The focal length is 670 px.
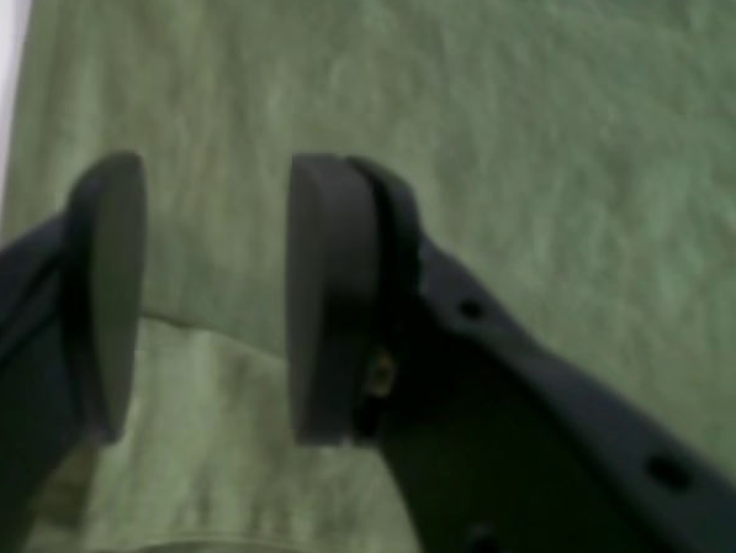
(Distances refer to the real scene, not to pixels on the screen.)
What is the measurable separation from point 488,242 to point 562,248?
27 millimetres

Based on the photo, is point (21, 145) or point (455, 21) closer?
point (21, 145)

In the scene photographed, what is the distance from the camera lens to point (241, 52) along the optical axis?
0.208m

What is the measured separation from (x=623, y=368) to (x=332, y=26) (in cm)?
14.5

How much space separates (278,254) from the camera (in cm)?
19.8

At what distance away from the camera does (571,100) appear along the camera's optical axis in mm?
256

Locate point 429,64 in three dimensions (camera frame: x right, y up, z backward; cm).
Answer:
(2.0, 7.3, -23.6)

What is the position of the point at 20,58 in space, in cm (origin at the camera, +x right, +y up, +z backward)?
(-10.3, 6.5, -18.1)

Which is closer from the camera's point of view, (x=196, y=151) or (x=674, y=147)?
(x=196, y=151)

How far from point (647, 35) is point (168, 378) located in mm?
220

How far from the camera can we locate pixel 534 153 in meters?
0.245

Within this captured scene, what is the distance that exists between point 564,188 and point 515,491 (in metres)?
0.183

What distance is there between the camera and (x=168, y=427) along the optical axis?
0.178 m

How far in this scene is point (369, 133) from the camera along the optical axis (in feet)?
0.725

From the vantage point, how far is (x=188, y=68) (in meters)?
0.200

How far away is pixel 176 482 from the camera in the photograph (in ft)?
0.580

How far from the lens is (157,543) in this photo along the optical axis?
0.566 ft

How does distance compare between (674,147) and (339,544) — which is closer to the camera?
(339,544)

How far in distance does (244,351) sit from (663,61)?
0.196 metres

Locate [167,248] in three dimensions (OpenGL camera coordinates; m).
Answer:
(-0.058, 0.008, -0.186)

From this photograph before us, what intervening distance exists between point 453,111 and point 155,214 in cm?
10.8
